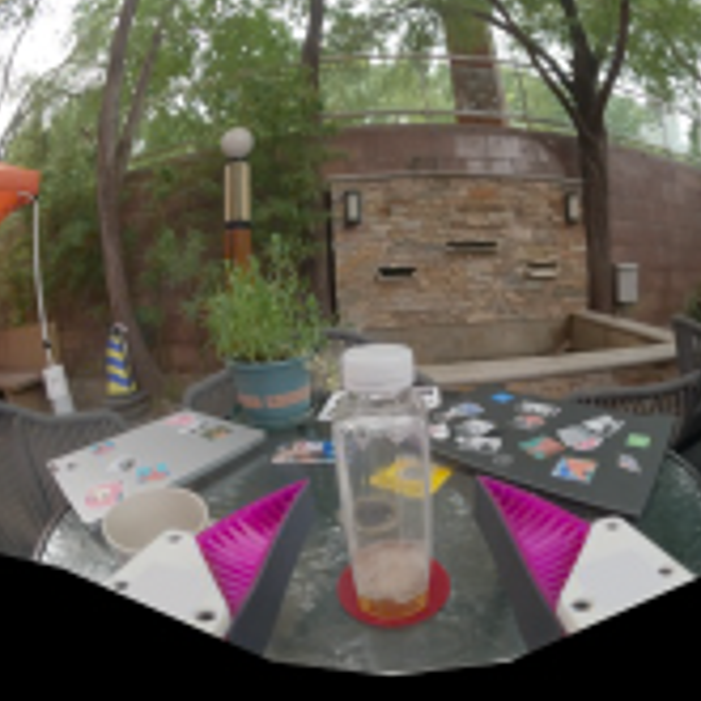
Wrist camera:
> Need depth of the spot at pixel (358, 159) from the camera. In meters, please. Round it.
Depth: 3.0 m.
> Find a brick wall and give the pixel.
(460, 240)
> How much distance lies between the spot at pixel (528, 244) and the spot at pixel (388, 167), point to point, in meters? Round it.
approx 1.5 m
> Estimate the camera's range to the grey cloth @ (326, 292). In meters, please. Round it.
The camera can't see the grey cloth from here.
